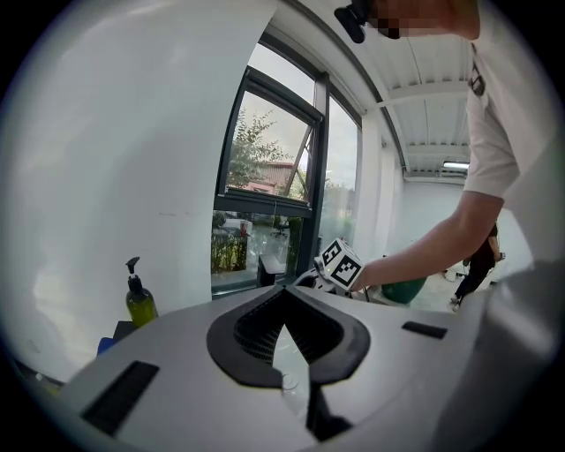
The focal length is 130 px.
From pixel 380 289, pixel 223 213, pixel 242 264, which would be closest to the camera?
pixel 223 213

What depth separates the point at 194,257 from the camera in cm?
35.3

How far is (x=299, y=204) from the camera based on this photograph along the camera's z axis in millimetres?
939

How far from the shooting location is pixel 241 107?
64.4 centimetres

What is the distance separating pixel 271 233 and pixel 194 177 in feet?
2.460

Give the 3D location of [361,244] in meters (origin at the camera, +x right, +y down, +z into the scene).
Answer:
(0.938, 0.264, 1.459)

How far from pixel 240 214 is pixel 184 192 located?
53.5cm

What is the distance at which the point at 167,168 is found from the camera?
28.1 cm

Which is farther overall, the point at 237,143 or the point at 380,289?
the point at 380,289

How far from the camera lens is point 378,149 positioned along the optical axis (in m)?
1.289

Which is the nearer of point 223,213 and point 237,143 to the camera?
point 237,143

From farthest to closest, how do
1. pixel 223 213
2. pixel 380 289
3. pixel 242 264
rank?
pixel 380 289 > pixel 242 264 > pixel 223 213

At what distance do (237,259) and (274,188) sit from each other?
1.855 feet

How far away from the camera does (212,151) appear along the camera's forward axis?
0.341 m

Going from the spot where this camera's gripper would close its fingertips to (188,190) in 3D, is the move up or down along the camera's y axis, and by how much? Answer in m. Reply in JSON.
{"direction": "up", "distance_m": 0.146}

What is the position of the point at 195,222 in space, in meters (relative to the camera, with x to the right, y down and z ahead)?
(-0.254, -0.003, 0.345)

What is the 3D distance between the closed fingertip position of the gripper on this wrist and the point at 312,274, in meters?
0.239

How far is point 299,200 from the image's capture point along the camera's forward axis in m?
0.937

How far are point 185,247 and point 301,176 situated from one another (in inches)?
35.79

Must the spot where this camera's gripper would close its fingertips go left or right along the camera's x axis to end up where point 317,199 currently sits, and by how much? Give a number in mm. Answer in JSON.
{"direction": "right", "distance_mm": 255}

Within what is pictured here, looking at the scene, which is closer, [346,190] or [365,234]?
[365,234]

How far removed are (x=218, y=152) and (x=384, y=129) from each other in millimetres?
2488

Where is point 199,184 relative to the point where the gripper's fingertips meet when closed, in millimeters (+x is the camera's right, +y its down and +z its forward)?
(-249, -165, 227)

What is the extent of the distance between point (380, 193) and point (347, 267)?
1652mm

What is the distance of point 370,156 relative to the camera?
1.353 metres

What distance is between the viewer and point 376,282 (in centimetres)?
25.9

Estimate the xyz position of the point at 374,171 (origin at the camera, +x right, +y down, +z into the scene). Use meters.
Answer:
(1.070, -0.604, 1.329)
